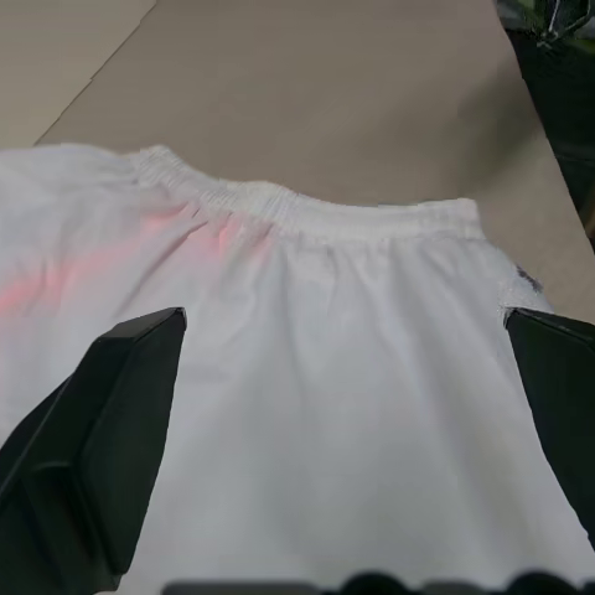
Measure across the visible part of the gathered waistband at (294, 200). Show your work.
True size ≈ 20.7 cm
Opposite edges: (137, 174), (482, 233)
Size in the image = √((482 − 137)² + (233 − 174)²) = 350 px
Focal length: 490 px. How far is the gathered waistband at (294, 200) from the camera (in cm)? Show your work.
Depth = focal length × true size / size in the image = 490 × 20.7 / 350 = 29.0 cm
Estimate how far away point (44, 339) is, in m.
0.231
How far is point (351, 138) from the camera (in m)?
0.355
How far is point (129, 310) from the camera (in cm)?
23.9
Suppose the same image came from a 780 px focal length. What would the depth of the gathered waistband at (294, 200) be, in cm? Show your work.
Depth = focal length × true size / size in the image = 780 × 20.7 / 350 = 46.1 cm
